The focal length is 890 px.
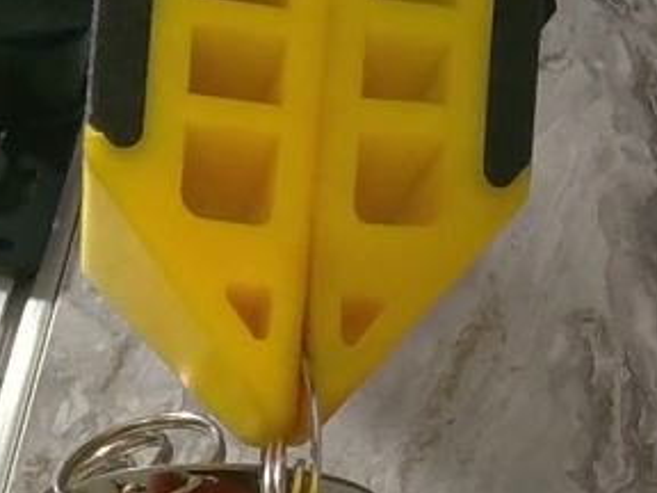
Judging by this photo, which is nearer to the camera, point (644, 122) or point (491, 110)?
point (491, 110)

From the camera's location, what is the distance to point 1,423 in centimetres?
35.0

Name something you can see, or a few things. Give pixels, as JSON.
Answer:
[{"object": "keyring", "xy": [131, 469]}]

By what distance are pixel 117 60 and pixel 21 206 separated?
0.326 m

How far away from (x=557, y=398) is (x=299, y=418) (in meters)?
0.380

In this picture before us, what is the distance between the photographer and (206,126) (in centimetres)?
9.4

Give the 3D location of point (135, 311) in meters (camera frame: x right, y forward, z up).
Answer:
(-0.023, 0.105, -0.008)

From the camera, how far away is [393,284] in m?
0.098

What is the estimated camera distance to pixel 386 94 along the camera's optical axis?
0.342ft

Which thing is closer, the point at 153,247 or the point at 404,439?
the point at 153,247

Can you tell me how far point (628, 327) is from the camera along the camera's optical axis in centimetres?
49.5

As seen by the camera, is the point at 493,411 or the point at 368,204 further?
the point at 493,411

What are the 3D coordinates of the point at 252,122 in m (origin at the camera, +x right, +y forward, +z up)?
(-0.008, 0.095, 0.013)

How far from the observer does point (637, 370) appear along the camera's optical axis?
1.579ft

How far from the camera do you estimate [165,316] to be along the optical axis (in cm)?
9.9

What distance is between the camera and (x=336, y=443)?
1.306ft

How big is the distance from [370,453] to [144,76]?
33.0 centimetres
